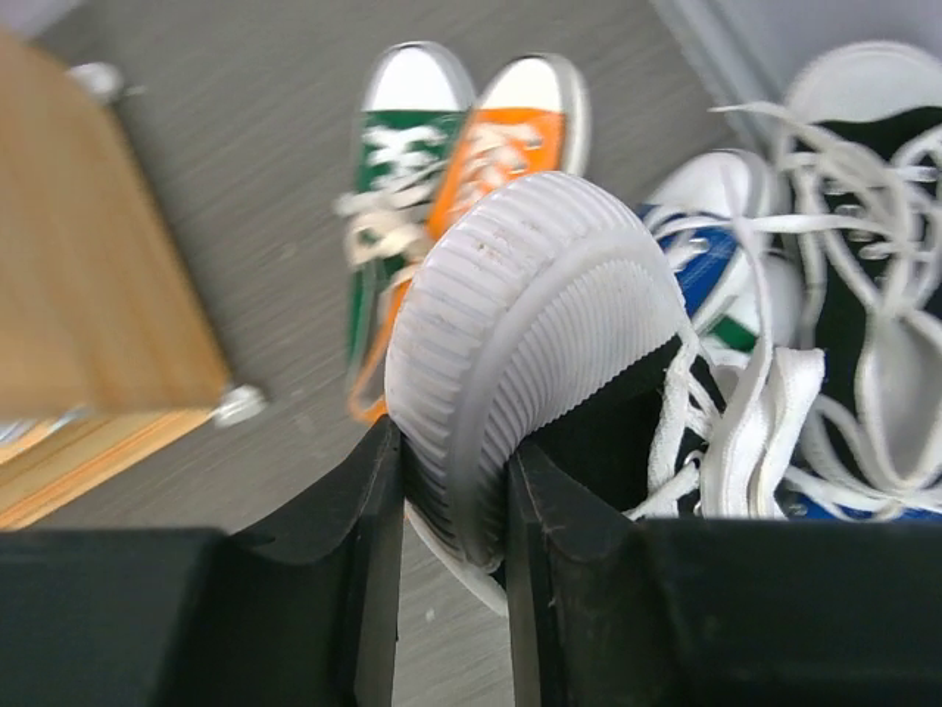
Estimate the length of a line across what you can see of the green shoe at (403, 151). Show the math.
True size ~ 22.7 cm
Opposite edges: (347, 349), (435, 43)
Size in pixels = sqrt((435 - 347)**2 + (349 - 43)**2) = 318 px
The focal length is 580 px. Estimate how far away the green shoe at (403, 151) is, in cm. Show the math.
Distance = focal length * true size / size in pixels = 580 * 22.7 / 318 = 41.4 cm
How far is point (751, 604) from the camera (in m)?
0.031
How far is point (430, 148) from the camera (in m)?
0.391
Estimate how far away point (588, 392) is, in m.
0.133
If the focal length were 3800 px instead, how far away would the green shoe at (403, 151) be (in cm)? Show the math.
Distance = focal length * true size / size in pixels = 3800 * 22.7 / 318 = 271.3 cm
